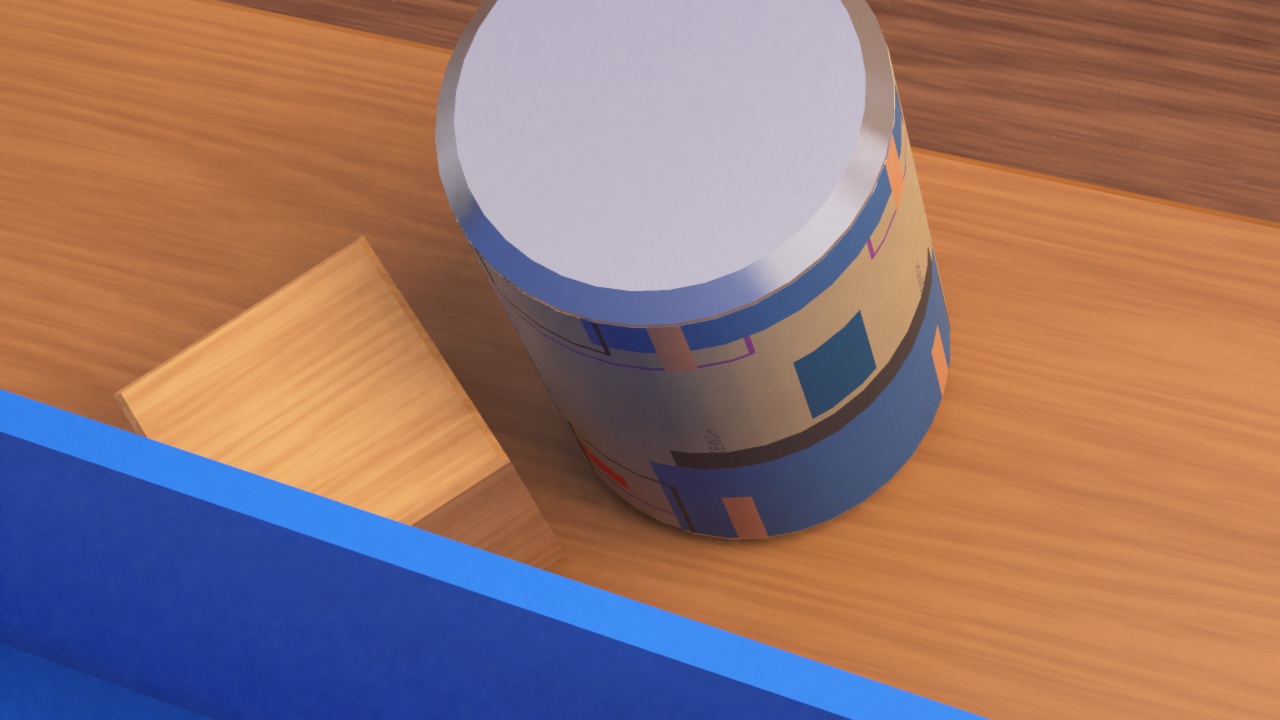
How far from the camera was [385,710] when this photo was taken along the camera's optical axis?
543 millimetres

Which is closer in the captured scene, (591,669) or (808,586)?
(591,669)

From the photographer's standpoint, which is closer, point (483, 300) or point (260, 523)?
point (260, 523)

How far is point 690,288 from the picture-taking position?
51.7 centimetres

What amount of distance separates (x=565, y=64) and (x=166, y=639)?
0.387 feet

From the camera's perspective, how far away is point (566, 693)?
1.562 feet

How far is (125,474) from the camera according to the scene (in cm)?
45.5

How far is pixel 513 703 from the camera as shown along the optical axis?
49.7 centimetres

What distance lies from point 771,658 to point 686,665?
0.037 feet

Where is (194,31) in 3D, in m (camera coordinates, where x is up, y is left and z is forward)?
(0.066, 0.090, 0.678)

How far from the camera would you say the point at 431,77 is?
0.67m

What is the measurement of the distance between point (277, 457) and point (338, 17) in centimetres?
115.4

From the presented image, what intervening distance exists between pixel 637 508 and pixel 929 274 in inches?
2.96

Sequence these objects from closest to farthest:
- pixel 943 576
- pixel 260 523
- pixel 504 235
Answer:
pixel 260 523 < pixel 504 235 < pixel 943 576

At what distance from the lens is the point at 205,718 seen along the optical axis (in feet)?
2.03

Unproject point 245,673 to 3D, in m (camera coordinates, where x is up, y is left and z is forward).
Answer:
(-0.052, 0.066, 0.561)

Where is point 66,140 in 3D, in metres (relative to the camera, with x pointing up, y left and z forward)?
(0.044, 0.115, 0.674)

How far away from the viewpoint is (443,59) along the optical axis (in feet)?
2.18

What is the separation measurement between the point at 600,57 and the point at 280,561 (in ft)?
0.36

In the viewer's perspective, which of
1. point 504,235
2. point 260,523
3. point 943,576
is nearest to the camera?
point 260,523

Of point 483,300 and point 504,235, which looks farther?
point 483,300

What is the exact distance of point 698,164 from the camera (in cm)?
52.4

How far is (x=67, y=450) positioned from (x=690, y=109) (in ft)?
0.40
